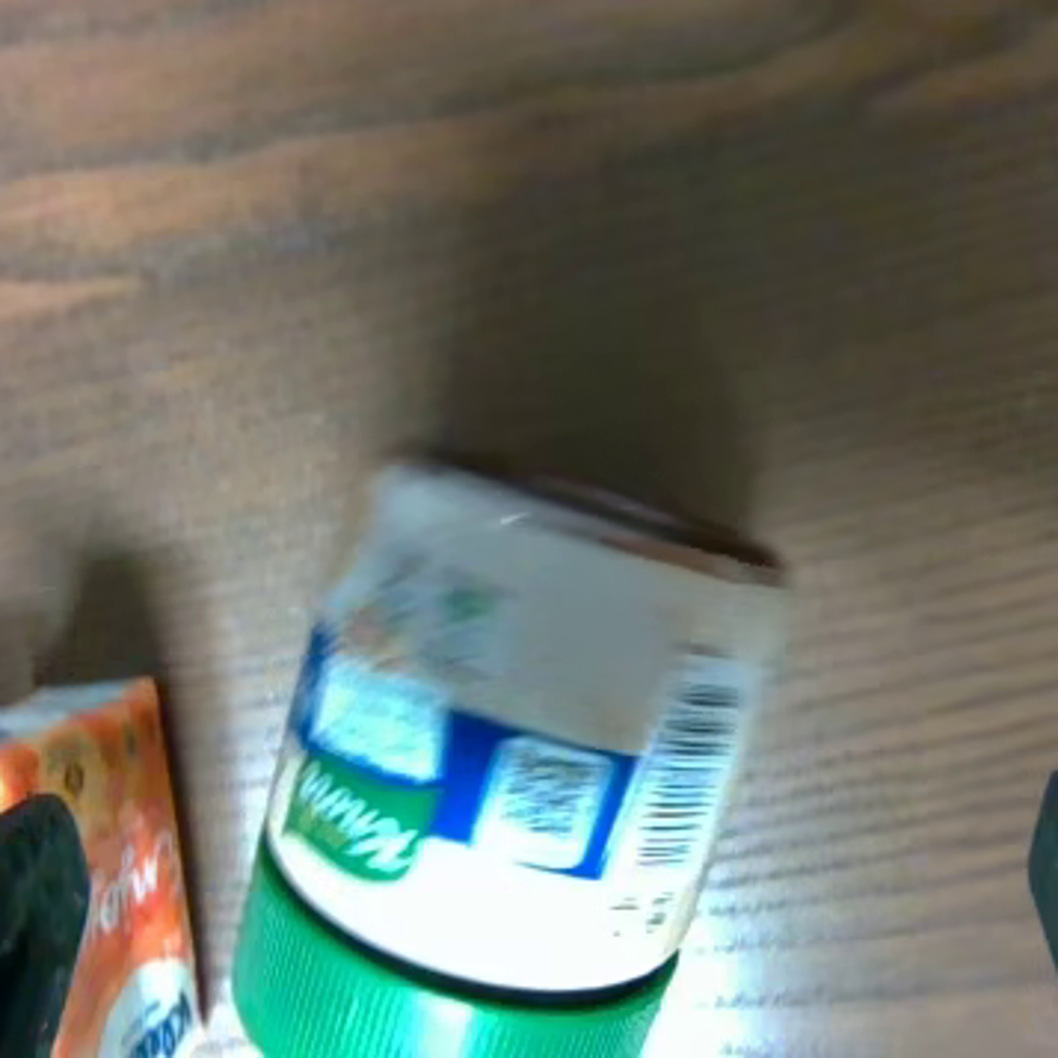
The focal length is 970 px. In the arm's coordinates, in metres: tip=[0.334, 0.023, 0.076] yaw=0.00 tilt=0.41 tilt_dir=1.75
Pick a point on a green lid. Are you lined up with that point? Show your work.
Green lid: pixel (327, 1003)
Going straight down, the gripper lands at: (551, 809)
Error right in the picture ≈ -0.027 m
Error up in the picture ≈ -0.026 m
Picture right, in the arm's axes = (cos(yaw), sin(yaw)) = (cos(0.00), sin(0.00)) = (1.000, 0.000)
Picture up, in the arm's axes = (-sin(yaw), cos(yaw)) = (0.000, 1.000)
Move = error right * picture right + error up * picture up = -0.027 * (1.000, 0.000) + (-0.026) * (0.000, 1.000) = (-0.027, -0.026) m
Target = tip + move = (0.334, 0.023) + (-0.027, -0.026) = (0.307, -0.003) m
Distance to move = sqrt((-0.027)^2 + (-0.026)^2) = 0.037 m
Lined up (within 0.02 m)? 0.037 >= 0.02, so no
